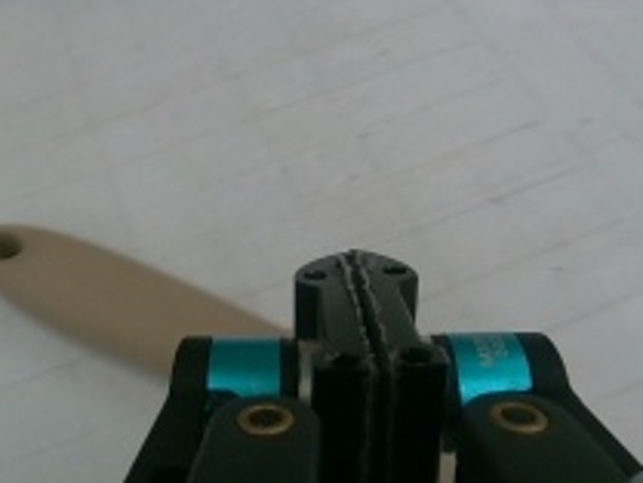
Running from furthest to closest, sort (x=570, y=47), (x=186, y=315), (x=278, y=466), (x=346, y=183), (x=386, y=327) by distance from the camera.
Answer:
(x=570, y=47)
(x=346, y=183)
(x=186, y=315)
(x=386, y=327)
(x=278, y=466)

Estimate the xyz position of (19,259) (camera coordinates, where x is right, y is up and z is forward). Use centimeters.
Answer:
(-8.1, -0.5, 17.5)

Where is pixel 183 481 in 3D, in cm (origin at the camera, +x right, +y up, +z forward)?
(-1.5, -2.6, 6.9)

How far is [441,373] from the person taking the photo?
0.243 feet

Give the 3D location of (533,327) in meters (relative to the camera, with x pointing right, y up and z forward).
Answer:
(0.050, -0.020, 0.160)

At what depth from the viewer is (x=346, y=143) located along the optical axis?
0.197 meters

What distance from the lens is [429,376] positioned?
74mm

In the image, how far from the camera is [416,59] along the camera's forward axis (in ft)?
0.709

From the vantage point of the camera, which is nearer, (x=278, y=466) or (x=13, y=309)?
(x=278, y=466)

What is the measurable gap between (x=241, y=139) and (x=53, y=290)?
2.74 inches

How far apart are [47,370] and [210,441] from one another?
111 mm

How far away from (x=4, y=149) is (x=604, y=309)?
176 millimetres

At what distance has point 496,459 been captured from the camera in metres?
0.062

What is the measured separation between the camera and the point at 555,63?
21.2 centimetres

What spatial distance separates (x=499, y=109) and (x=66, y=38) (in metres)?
0.148

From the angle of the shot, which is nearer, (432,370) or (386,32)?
(432,370)

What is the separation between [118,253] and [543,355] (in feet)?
0.418

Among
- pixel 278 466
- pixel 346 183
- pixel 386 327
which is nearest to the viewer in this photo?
pixel 278 466

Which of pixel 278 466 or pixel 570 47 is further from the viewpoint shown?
pixel 570 47

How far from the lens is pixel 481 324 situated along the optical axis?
0.161 m

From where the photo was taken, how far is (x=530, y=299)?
6.46 inches

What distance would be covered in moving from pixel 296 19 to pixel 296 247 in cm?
9.4

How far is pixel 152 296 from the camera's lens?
167mm
